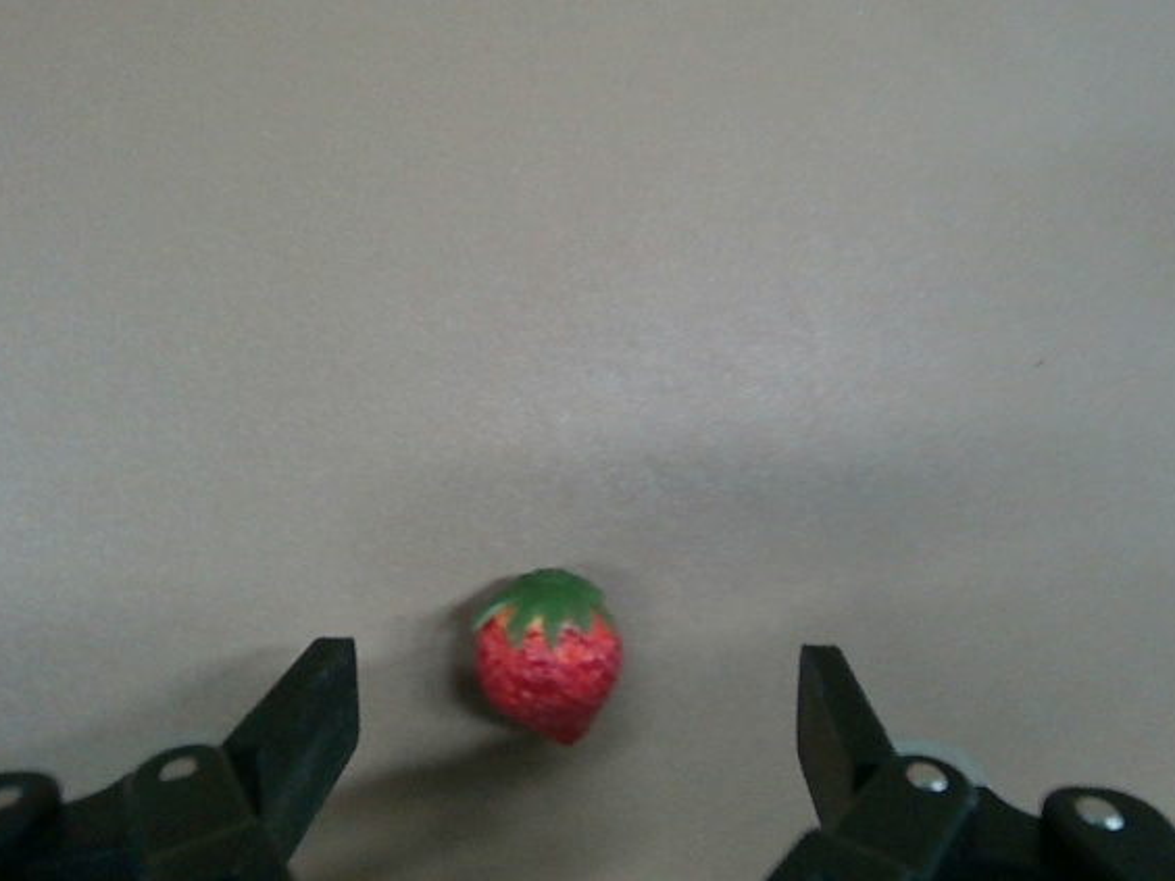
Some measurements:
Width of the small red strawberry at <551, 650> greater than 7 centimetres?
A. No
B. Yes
A
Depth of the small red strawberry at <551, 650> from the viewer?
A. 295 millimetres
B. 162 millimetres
B
